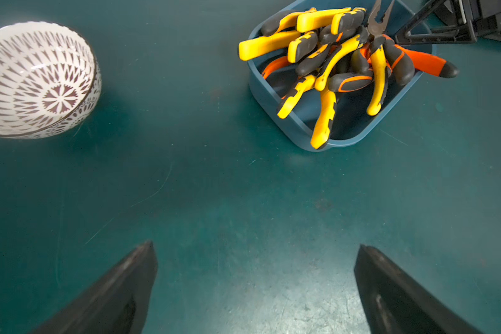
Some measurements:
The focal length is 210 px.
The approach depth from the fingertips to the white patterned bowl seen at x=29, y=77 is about 168 millimetres.
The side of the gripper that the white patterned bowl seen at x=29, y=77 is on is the left.
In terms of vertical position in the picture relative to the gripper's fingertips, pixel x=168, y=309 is further down.
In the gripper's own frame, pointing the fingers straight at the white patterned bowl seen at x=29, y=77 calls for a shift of 244 millimetres left and 39 millimetres up.
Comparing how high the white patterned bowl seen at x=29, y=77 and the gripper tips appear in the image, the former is higher.
